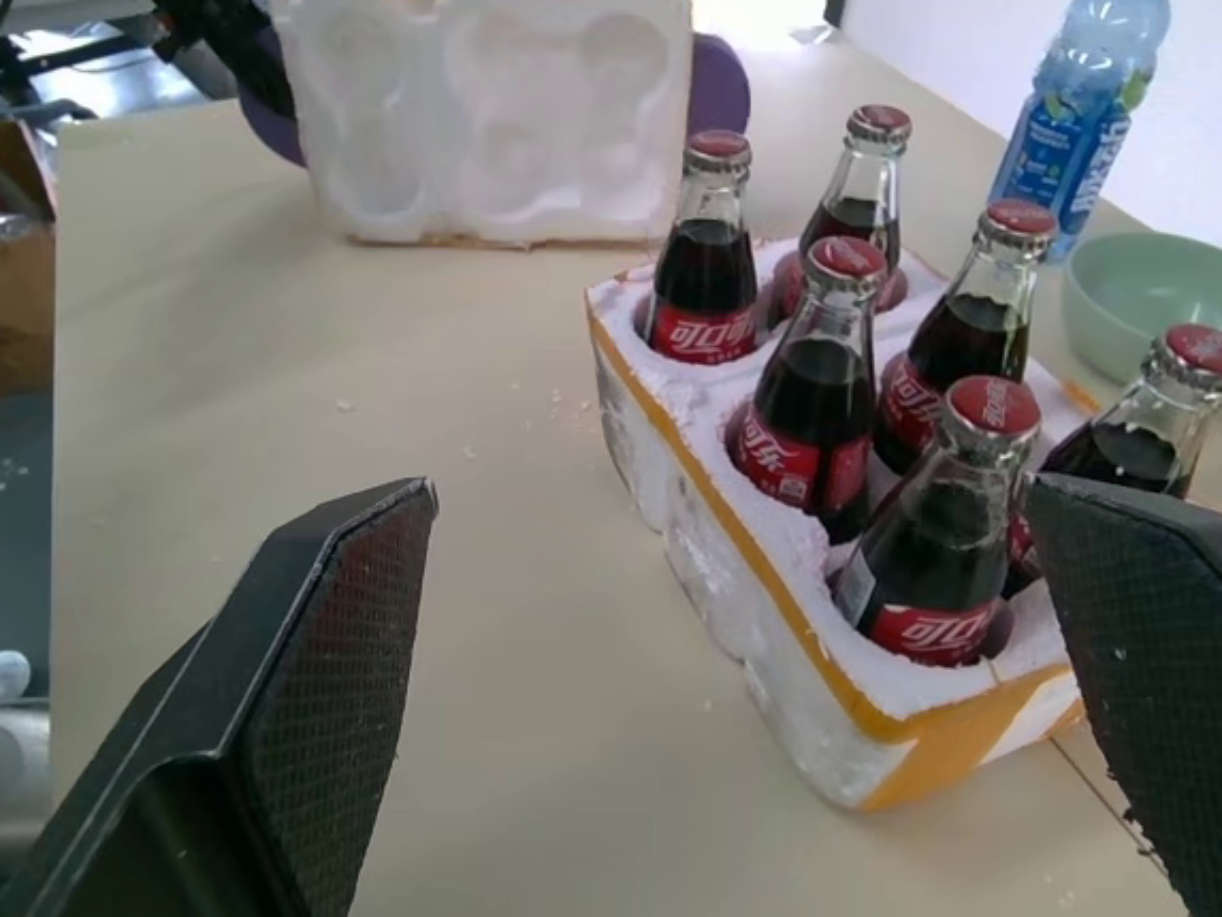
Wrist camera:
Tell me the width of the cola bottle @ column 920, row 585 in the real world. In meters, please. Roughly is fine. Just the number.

0.04

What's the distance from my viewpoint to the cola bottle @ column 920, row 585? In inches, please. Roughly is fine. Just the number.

11

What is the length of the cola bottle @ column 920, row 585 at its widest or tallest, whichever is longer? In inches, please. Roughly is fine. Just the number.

4

